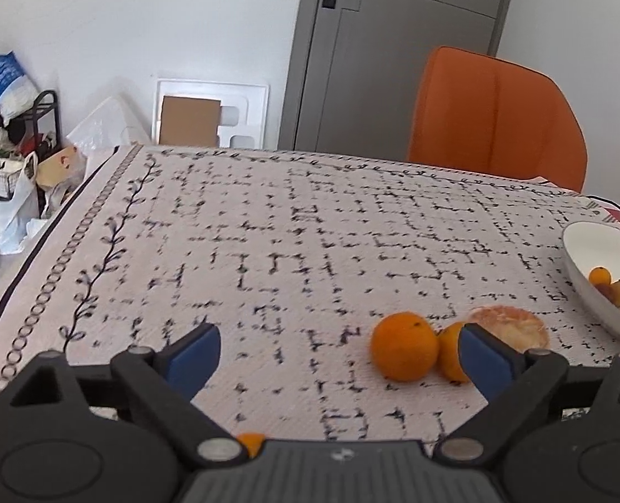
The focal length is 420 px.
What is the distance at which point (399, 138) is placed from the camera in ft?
5.798

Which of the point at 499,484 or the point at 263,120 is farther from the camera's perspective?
the point at 263,120

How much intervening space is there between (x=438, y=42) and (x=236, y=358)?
5.606 ft

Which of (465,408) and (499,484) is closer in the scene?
(499,484)

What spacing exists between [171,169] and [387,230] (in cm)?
23.7

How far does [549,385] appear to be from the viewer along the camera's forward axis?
0.076 m

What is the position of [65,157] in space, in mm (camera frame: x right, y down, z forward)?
(-1011, -369, 1456)

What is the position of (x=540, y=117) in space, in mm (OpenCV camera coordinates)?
(519, -300, 795)

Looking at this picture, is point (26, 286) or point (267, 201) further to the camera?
point (267, 201)

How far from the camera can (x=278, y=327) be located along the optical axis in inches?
10.19

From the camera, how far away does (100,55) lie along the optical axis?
1416 millimetres

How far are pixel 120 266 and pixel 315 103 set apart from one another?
150.5cm

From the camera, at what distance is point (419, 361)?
22.6cm

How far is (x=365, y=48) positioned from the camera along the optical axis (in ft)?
5.024

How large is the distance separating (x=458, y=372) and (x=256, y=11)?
5.174ft

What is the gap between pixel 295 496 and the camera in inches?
2.02

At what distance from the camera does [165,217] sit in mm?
348

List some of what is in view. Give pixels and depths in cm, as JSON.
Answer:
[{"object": "oranges", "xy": [404, 345], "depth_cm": 22.7}]
